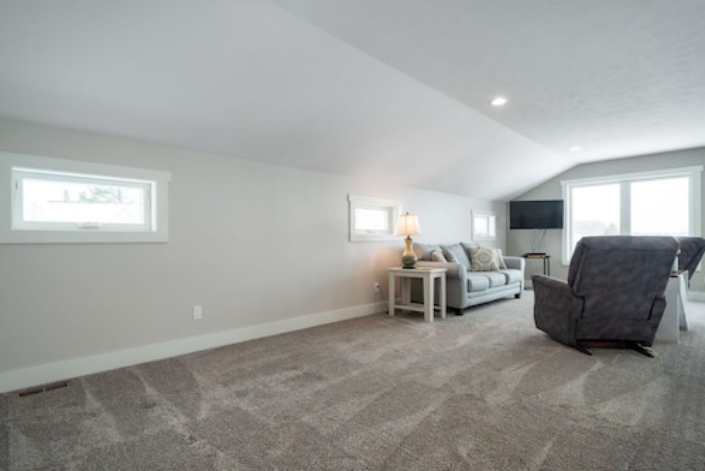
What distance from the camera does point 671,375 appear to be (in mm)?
2692

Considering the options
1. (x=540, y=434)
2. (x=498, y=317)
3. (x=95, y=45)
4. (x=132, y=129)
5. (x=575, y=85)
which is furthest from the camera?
(x=498, y=317)

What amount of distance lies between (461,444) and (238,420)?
122 centimetres

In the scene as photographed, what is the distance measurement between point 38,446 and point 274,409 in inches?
46.1

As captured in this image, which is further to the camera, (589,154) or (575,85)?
(589,154)

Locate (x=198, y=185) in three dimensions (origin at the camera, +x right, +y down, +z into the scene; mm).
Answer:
(-1460, -464, 3601)

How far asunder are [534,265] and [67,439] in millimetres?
8042

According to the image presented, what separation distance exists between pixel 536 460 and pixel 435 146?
396cm

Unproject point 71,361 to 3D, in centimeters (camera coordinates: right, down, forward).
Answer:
(-213, 96, 284)

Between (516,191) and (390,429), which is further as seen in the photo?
(516,191)

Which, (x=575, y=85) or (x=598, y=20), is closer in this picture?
(x=598, y=20)

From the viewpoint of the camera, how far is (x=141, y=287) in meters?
3.22

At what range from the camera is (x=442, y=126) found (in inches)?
179

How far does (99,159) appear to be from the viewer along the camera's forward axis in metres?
3.05

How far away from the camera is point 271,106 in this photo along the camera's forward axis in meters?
3.34

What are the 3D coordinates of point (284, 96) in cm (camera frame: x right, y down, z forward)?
(-58, -118, 327)

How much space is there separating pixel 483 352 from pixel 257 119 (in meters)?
2.91

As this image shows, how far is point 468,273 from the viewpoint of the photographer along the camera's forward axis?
5573mm

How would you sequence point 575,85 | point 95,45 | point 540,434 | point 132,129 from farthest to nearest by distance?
point 575,85 → point 132,129 → point 95,45 → point 540,434

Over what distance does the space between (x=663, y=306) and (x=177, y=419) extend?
12.8 feet

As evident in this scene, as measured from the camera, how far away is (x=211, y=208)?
368cm

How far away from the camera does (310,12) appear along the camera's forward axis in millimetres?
2478

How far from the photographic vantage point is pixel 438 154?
5.22 m
